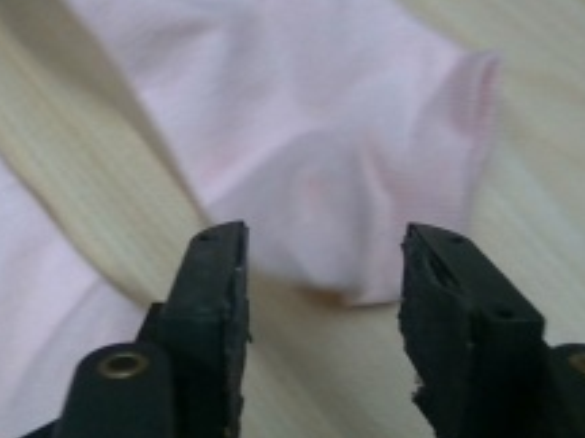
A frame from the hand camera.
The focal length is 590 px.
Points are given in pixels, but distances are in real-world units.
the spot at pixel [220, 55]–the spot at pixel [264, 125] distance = 2.3 centimeters
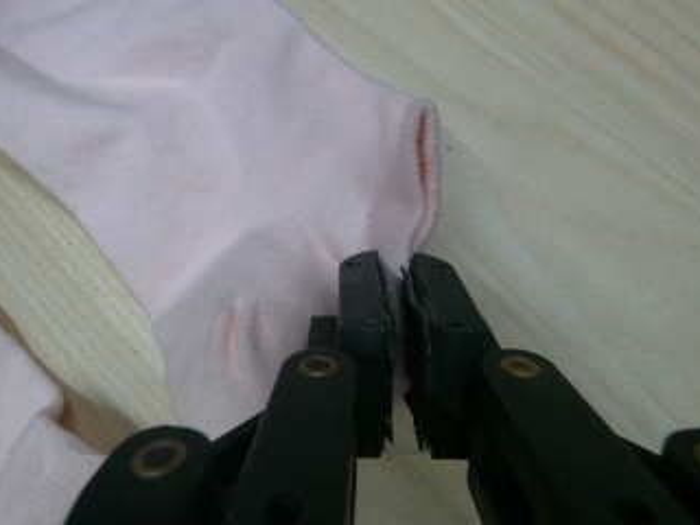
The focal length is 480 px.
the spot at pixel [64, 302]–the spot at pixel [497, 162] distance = 11.8 centimeters
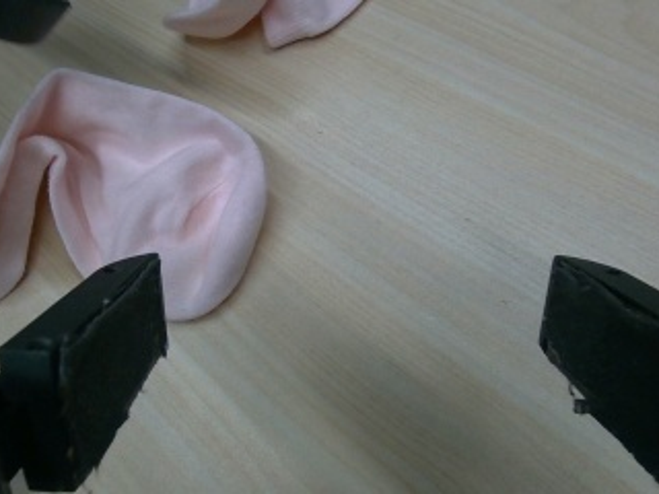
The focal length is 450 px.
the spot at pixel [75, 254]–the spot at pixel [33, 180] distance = 3.3 centimeters
